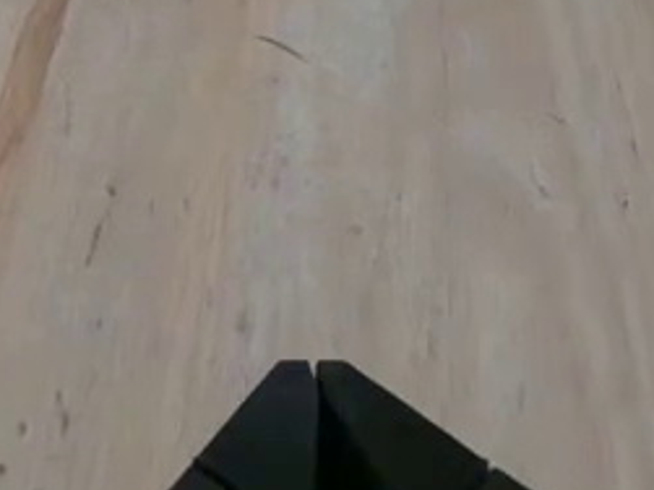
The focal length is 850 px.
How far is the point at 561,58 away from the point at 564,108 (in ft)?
0.051

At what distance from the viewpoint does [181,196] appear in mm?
176

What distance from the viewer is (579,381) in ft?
0.502

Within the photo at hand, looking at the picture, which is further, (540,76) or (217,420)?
(540,76)

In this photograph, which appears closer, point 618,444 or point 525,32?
point 618,444

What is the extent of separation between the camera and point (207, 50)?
0.200m

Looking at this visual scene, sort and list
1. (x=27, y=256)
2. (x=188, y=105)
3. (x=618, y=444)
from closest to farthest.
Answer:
(x=618, y=444) < (x=27, y=256) < (x=188, y=105)

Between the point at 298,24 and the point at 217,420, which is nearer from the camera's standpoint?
the point at 217,420

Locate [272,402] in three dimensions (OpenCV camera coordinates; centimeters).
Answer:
(-0.6, 1.7, 9.0)

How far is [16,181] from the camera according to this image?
7.01 inches

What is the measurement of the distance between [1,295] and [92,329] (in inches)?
0.83

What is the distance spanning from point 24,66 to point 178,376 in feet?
0.306

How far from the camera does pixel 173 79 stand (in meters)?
0.195

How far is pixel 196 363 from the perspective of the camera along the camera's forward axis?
0.506ft

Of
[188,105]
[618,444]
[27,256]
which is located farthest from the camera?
[188,105]

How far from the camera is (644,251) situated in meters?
0.169

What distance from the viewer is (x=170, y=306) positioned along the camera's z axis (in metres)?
0.161

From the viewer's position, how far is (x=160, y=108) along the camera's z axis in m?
0.190

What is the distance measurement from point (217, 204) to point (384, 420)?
9.7 centimetres

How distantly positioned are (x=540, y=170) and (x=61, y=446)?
4.31 inches

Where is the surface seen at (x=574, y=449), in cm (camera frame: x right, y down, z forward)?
(4.1, 3.4, 14.6)

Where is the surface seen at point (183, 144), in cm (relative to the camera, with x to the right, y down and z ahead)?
(-3.2, -2.2, 18.4)
